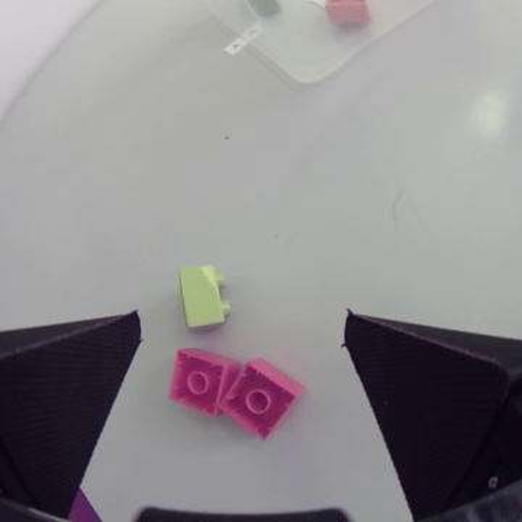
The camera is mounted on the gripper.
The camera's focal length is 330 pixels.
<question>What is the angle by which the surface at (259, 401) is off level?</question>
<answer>around 2°</answer>
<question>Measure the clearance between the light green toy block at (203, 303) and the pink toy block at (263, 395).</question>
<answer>around 2.4 centimetres</answer>
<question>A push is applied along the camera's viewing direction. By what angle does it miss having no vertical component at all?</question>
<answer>around 67°</answer>
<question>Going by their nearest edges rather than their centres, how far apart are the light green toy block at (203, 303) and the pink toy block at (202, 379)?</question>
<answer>around 1.5 centimetres</answer>
